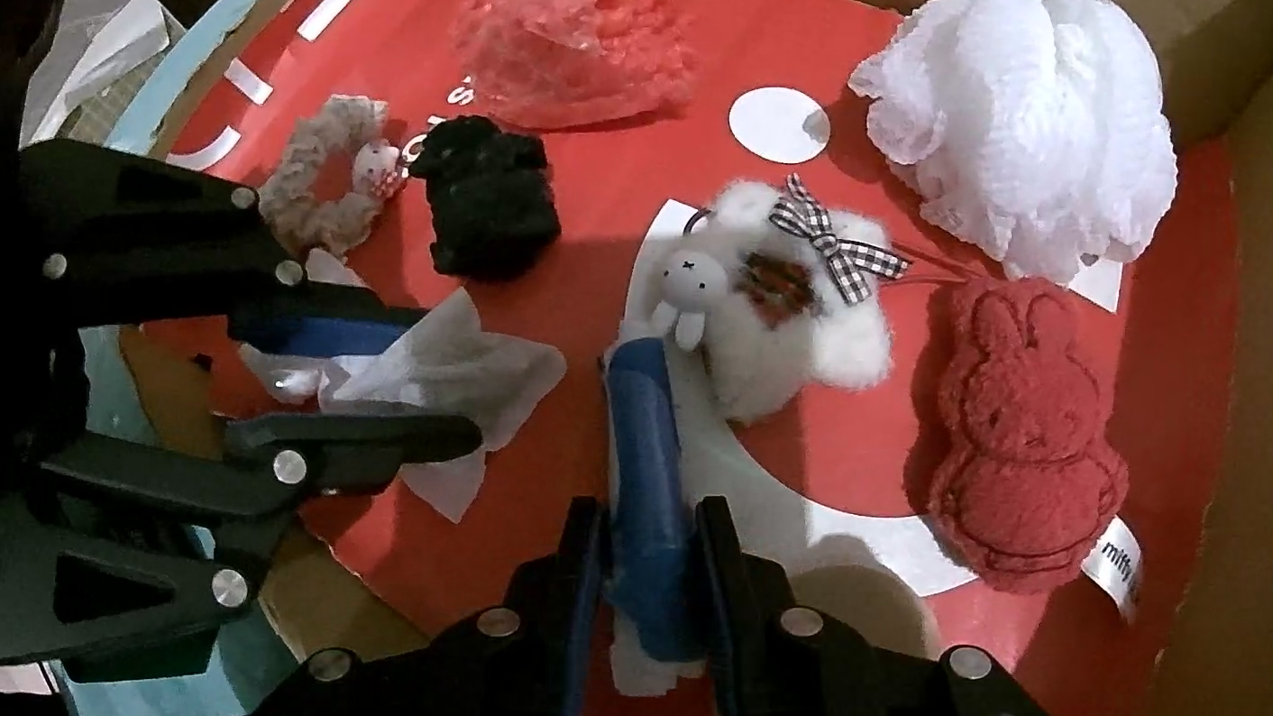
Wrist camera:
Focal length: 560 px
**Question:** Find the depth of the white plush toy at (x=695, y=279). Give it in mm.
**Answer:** 121 mm

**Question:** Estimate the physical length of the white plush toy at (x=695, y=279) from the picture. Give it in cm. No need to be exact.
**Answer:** 2 cm

